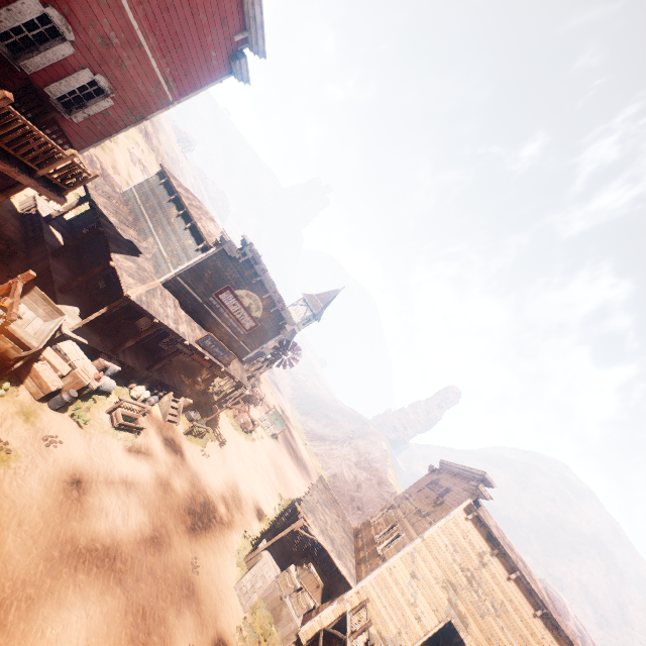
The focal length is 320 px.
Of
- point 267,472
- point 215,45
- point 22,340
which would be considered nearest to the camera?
point 22,340

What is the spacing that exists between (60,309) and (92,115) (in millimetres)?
6710

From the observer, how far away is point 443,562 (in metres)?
15.6

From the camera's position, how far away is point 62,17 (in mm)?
7973

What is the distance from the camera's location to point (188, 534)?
13.5 m

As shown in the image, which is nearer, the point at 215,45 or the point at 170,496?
the point at 215,45

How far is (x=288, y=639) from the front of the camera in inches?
595

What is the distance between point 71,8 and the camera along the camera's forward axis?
7949mm

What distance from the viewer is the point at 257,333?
74.0 ft

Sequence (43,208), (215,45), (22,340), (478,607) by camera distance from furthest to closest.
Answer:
(43,208)
(478,607)
(215,45)
(22,340)

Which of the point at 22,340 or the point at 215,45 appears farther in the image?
the point at 215,45

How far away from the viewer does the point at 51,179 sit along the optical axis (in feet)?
26.8

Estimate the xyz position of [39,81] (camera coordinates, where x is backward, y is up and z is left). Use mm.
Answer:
(-8977, 6718, 7869)

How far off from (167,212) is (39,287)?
6.79 metres

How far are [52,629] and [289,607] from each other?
11.7 metres

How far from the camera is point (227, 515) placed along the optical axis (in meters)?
17.5

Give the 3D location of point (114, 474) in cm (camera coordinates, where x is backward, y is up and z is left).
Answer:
(-1166, -548, 752)

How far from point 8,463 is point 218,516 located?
1068cm

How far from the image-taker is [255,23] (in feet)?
35.7

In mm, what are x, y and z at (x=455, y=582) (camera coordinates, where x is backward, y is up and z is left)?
(-15344, -12347, -6305)

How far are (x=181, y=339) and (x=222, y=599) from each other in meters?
11.0

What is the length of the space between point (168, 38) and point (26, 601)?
15.2 metres

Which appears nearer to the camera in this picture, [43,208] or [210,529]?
[210,529]
